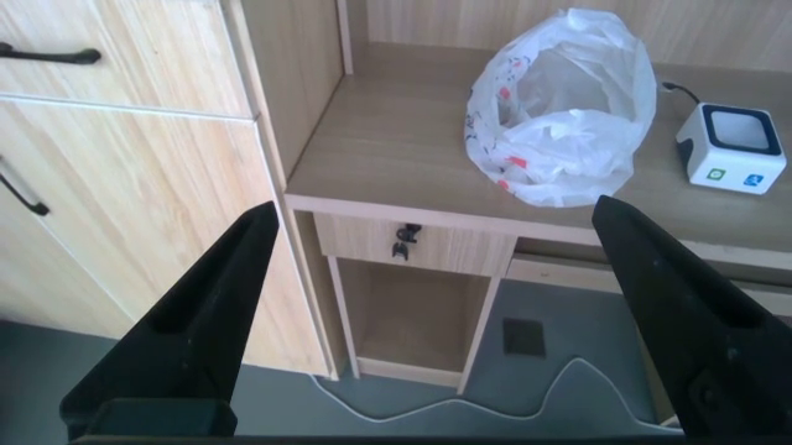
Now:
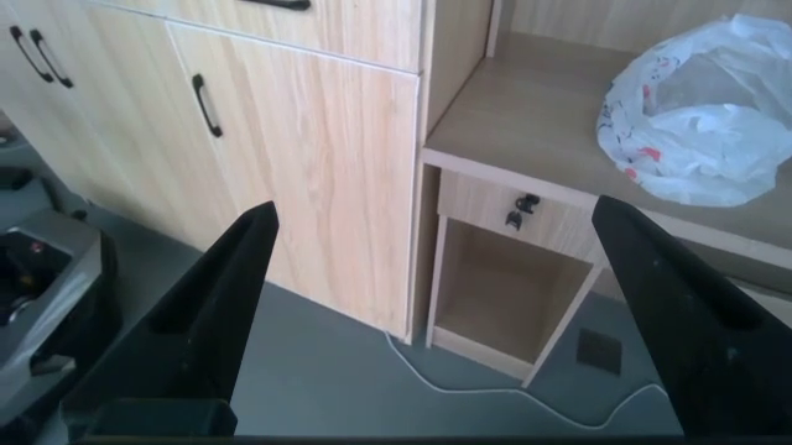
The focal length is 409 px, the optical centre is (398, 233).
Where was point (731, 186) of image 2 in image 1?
[596, 182]
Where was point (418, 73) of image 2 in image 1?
[254, 117]
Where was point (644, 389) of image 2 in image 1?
[569, 365]
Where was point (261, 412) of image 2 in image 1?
out of view
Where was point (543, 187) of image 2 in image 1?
[421, 215]
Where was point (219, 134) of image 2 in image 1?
[45, 211]
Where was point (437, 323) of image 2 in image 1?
[359, 354]
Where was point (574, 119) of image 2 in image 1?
[443, 131]
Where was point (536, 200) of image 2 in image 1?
[417, 229]
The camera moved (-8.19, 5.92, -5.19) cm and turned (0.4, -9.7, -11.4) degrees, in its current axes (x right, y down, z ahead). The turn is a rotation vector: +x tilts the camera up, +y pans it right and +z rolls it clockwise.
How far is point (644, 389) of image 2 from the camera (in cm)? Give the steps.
In image 1: (569, 365)
Lens distortion: small
Without the rotation = (569, 365) rotated by (-0.4, 9.7, 11.4) degrees = (624, 421)
Shift in y = 421 - 389 = 32 px
Pixels from centre = 421 - 233 = 188 px
Depth = (focal length * move down - pixels from centre * move ahead) / shift = (409 * 5.92 - 188 * (-5.19)) / 32 = (2421.28 - (-975.72)) / 32 = 3397 / 32 = 106.2 cm
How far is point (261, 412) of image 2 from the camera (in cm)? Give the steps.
In image 1: out of view, so can't triangulate
Estimated depth ~ 100.4 cm
